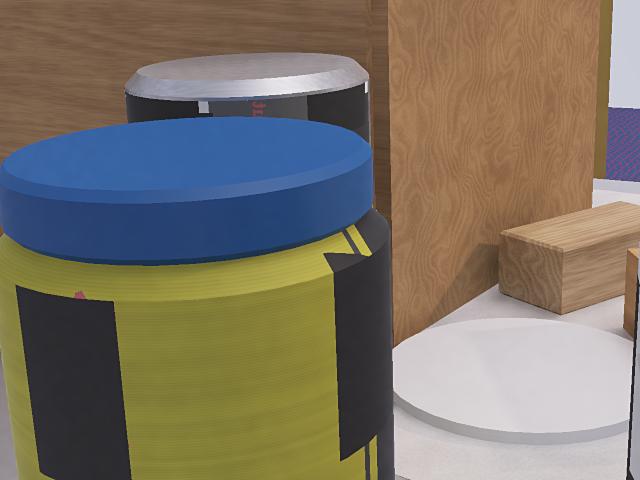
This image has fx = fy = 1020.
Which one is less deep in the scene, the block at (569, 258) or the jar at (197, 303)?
Of the jar at (197, 303) and the block at (569, 258), the one nearer the lens is the jar.
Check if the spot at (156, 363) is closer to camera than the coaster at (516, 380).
Yes
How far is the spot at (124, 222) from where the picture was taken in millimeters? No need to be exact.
The image puts the spot at (124, 222) at a depth of 190mm.
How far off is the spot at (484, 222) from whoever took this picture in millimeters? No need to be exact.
The spot at (484, 222) lies at roughly 422mm from the camera.
